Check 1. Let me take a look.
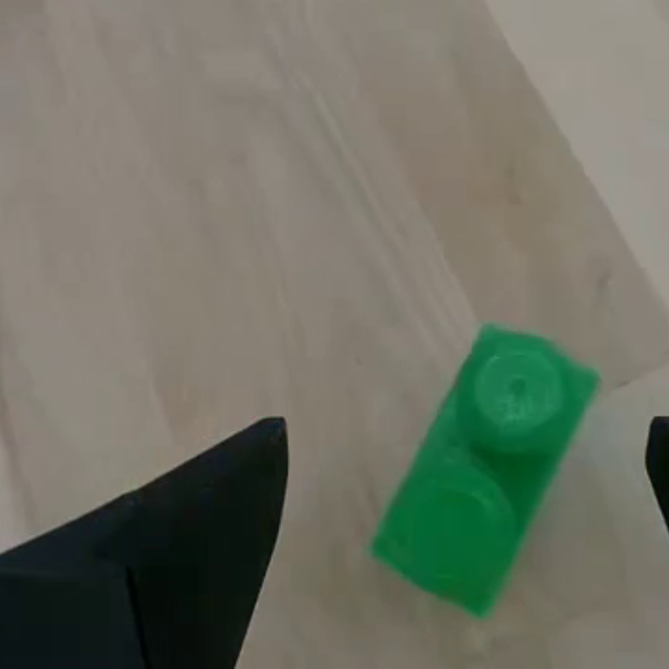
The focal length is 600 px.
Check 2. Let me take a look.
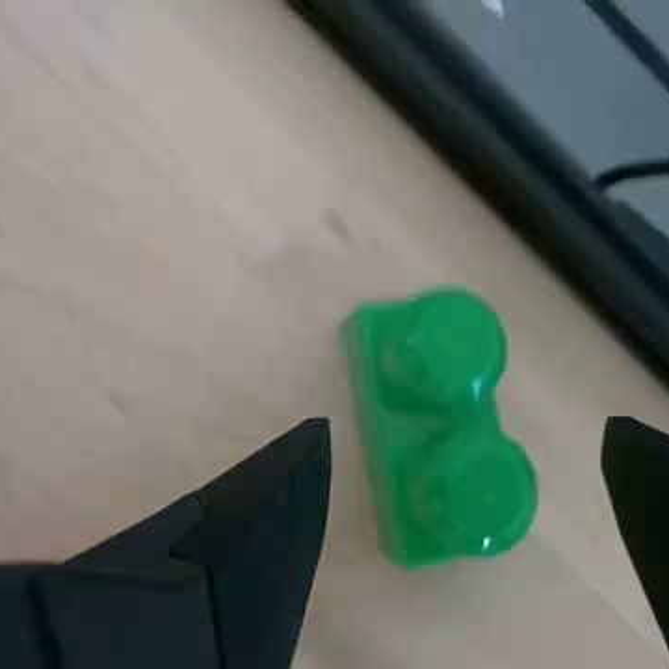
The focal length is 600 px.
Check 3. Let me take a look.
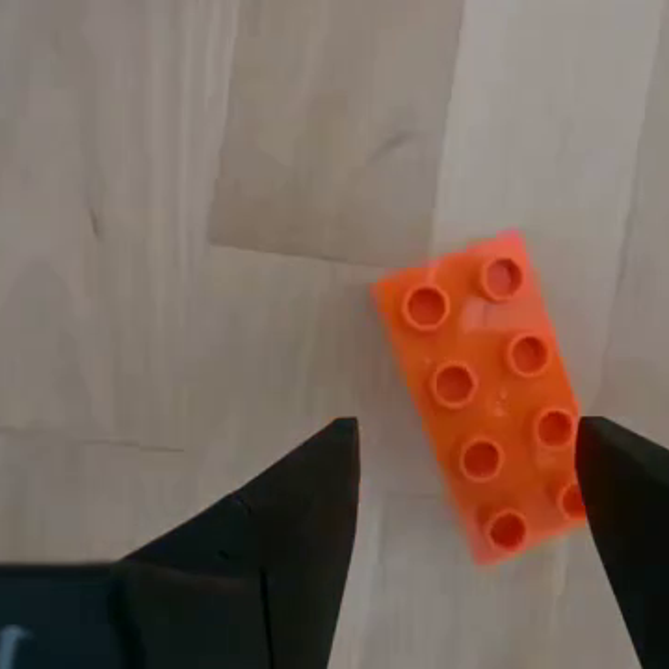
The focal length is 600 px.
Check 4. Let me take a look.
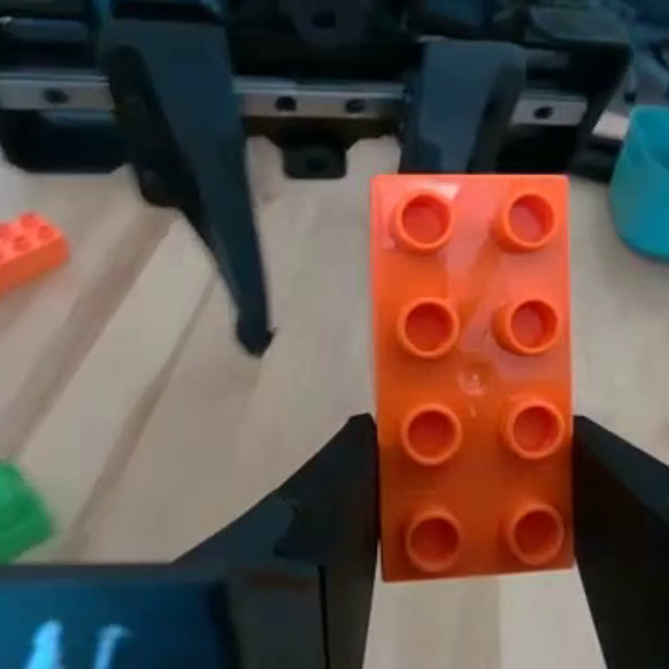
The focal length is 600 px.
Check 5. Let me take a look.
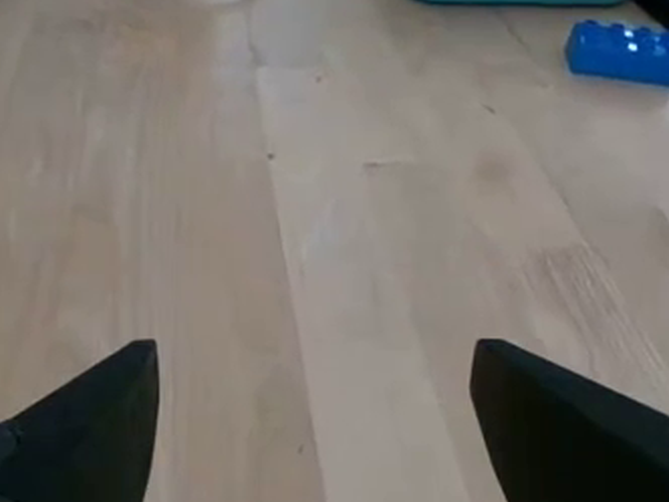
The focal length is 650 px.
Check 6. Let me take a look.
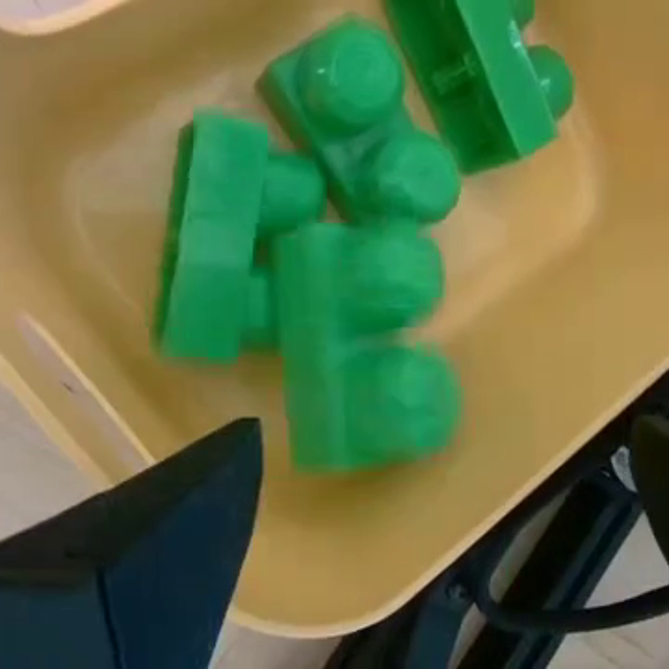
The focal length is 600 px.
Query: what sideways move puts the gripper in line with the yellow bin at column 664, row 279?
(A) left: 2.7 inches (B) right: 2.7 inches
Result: B
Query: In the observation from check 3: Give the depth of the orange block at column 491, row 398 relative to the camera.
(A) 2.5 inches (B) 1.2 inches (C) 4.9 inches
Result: C
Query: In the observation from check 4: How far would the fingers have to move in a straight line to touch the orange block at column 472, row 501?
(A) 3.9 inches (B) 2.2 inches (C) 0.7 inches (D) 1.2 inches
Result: C
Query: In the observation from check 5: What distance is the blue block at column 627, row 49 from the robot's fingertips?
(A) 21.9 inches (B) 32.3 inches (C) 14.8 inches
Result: C
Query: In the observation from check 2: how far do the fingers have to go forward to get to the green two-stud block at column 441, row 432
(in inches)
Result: 0.5 inches
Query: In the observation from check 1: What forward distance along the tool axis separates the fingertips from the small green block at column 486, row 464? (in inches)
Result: 0.6 inches
